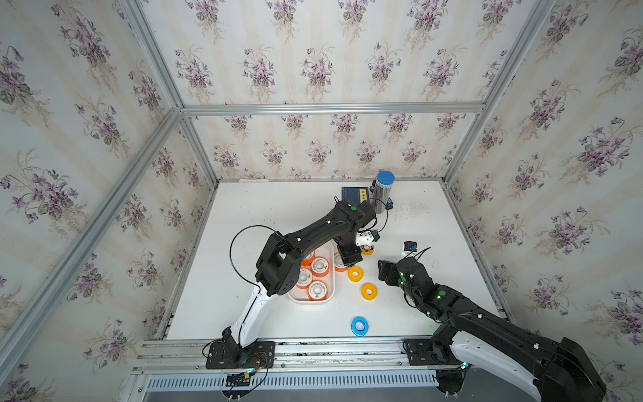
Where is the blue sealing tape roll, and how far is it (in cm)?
(359, 326), 80.2 cm
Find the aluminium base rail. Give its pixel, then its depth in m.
(358, 363), 0.739 m
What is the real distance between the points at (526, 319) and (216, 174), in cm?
139.0
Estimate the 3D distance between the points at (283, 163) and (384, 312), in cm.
78.7
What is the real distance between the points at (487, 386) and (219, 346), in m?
0.803
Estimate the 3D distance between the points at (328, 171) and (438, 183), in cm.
55.9
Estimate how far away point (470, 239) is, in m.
1.064
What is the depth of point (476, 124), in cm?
102.3
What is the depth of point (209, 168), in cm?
117.9
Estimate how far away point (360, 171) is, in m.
1.247
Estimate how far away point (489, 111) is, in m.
0.964
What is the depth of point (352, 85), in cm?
93.6
